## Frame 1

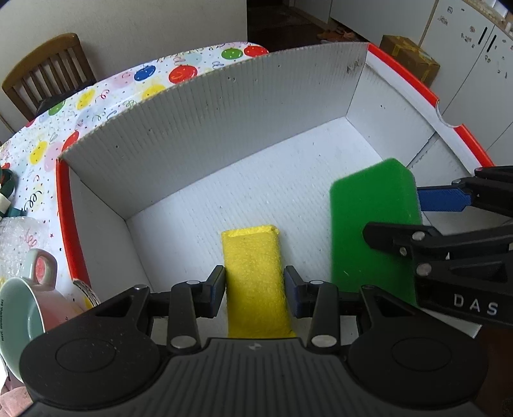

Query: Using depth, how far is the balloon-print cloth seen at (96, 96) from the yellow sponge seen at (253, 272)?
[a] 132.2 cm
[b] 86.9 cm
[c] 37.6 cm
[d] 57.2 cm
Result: [c]
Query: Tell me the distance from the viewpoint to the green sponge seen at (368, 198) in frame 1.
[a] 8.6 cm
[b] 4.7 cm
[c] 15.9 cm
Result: [c]
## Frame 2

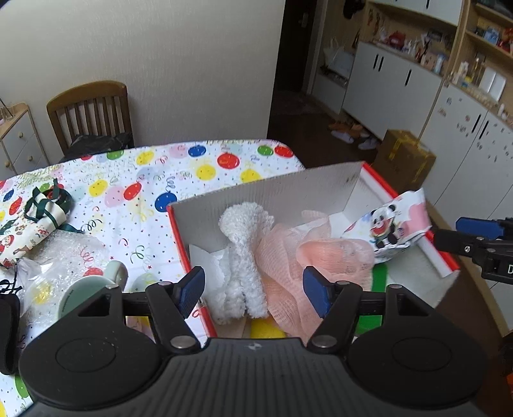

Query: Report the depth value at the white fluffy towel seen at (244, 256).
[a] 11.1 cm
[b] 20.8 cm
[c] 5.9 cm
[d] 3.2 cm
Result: [b]
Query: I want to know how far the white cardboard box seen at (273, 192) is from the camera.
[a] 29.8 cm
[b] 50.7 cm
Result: [a]
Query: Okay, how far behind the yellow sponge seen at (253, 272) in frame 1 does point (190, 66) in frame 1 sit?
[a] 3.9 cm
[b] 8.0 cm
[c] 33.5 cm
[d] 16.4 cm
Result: [d]
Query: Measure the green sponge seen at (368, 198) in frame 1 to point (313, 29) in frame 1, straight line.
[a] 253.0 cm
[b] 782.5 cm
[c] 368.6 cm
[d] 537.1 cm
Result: [a]
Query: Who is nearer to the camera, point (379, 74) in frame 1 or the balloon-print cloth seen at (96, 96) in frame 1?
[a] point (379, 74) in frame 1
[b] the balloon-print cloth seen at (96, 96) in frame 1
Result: [a]
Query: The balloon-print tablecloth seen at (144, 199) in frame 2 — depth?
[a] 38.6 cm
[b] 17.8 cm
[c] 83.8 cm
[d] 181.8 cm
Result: [a]
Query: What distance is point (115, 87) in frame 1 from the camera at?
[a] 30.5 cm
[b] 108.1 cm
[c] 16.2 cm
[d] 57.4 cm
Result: [a]
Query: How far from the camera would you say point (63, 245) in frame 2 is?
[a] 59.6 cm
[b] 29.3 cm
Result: [b]
